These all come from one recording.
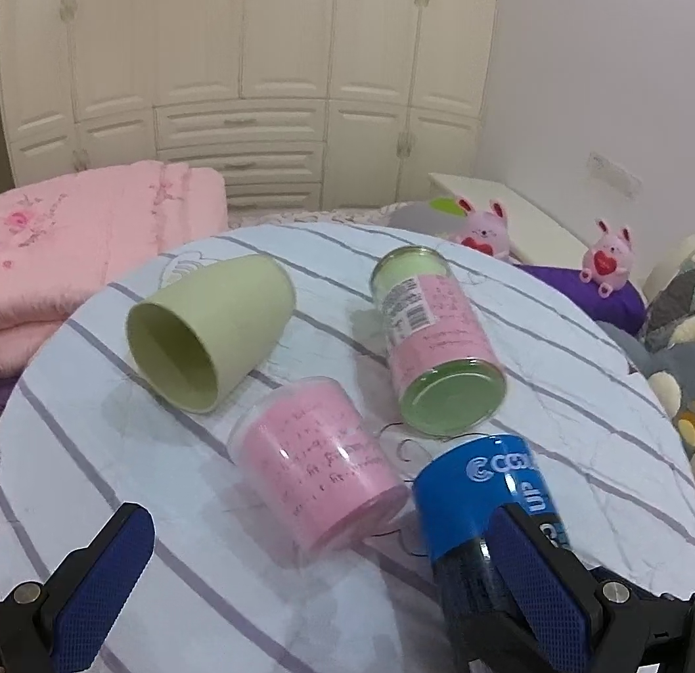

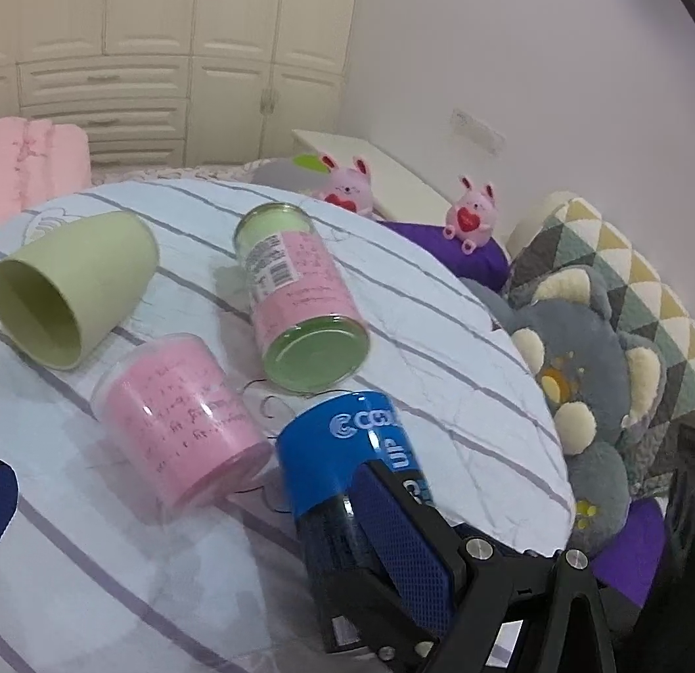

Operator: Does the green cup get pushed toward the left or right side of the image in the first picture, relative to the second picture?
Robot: right
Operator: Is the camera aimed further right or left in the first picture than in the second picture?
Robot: left
